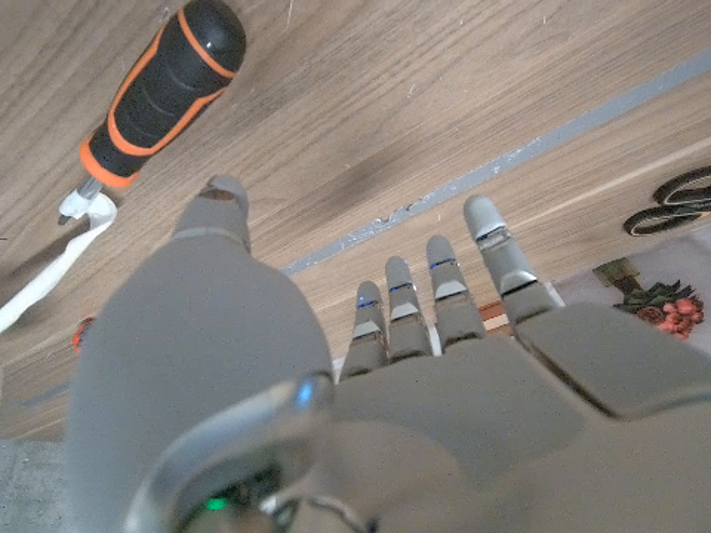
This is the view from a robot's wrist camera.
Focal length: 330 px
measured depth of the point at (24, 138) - 19.0 cm
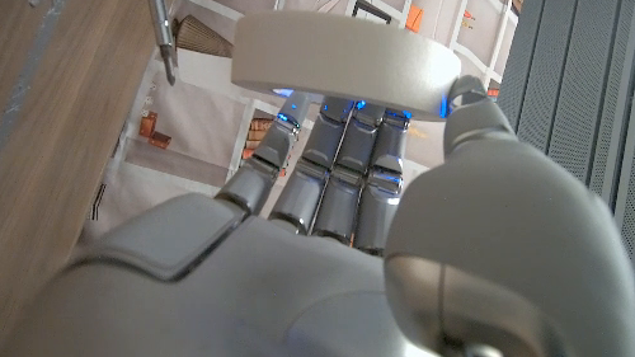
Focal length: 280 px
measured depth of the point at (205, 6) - 59.8 cm
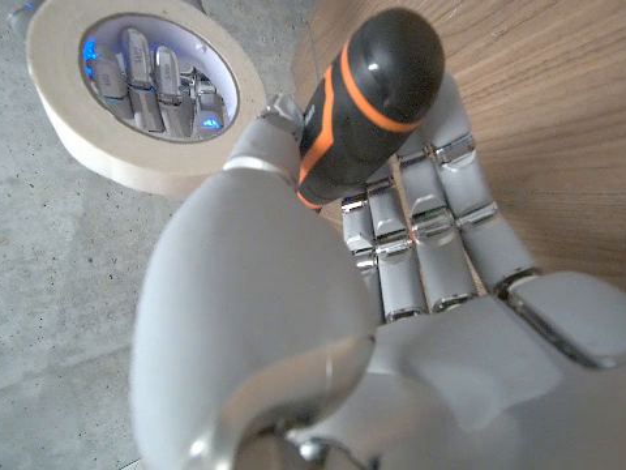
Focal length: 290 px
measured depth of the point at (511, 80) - 20.0 cm
